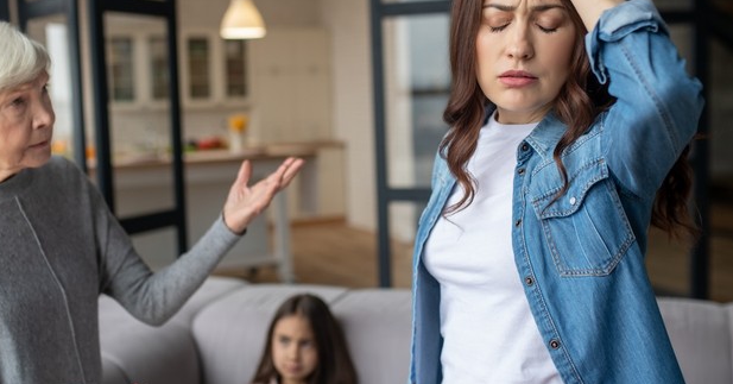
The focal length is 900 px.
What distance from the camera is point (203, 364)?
2.65 m

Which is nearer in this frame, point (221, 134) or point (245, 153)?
point (245, 153)

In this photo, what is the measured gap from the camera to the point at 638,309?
3.50ft

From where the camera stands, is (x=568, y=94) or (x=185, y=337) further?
(x=185, y=337)

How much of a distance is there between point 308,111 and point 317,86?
29 cm

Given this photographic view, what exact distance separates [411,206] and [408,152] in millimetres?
221

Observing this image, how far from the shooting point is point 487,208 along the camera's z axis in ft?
3.87

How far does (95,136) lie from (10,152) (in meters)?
1.61

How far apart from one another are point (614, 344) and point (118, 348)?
156 cm

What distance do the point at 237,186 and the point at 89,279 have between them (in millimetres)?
307

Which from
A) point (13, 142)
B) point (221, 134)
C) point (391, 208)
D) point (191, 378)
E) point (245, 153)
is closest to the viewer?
point (13, 142)

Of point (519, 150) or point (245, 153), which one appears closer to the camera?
point (519, 150)

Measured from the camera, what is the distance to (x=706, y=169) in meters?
4.26

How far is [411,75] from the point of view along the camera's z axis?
3.64m

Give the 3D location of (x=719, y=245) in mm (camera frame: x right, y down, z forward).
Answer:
(2833, 429, 7320)

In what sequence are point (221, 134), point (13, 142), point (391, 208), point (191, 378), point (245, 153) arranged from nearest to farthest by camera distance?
point (13, 142) → point (191, 378) → point (391, 208) → point (245, 153) → point (221, 134)

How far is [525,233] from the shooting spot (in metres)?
1.10

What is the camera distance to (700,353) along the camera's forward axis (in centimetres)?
221

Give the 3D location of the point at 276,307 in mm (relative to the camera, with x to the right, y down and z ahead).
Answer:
(-264, 337, 2644)

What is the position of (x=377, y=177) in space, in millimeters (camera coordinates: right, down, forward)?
(42, -56, 3544)

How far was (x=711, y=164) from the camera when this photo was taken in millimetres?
8772

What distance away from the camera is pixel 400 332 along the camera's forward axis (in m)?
2.44

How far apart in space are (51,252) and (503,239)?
31.7 inches
